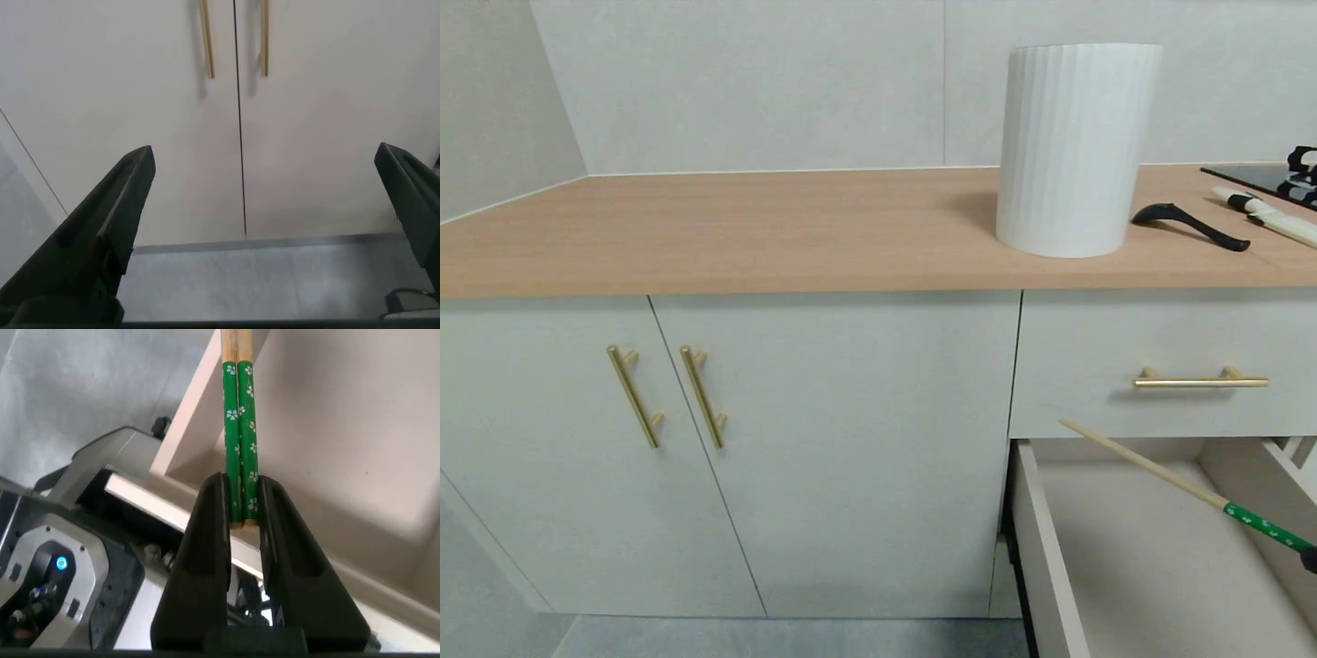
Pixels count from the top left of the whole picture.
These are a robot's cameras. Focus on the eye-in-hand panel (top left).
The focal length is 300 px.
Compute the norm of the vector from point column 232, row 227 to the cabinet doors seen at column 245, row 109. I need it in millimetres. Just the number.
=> 331
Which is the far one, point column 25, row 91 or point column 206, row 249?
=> point column 206, row 249
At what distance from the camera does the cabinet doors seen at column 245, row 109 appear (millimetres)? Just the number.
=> 513
